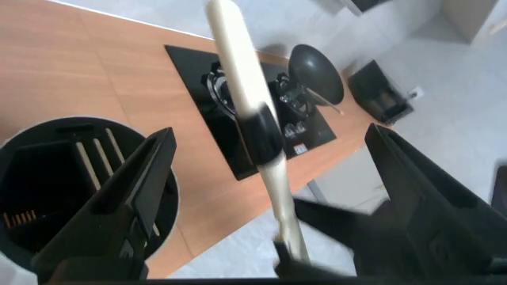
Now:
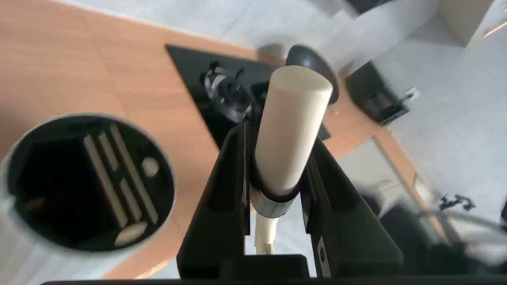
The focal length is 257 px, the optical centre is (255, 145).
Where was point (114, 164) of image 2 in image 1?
[110, 171]
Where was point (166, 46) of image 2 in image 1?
[166, 47]
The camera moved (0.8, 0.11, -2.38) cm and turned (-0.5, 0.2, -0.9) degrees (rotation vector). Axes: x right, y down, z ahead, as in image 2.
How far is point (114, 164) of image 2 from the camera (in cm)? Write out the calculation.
In image 1: (110, 171)
Lens distortion: small
Corrected for the turn = (110, 171) rotated by (0.5, -0.2, 0.9) degrees = (109, 166)
Shift in x = 109 - 114 = -5 px, too small to triangulate
Depth ≈ 24.3 cm
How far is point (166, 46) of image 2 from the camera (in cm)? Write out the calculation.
In image 1: (166, 47)
Lens distortion: small
Corrected for the turn = (166, 47) rotated by (0.5, -0.2, 0.9) degrees = (166, 43)
Shift in y = 43 - 46 = -3 px, too small to triangulate
Depth ≈ 72.9 cm
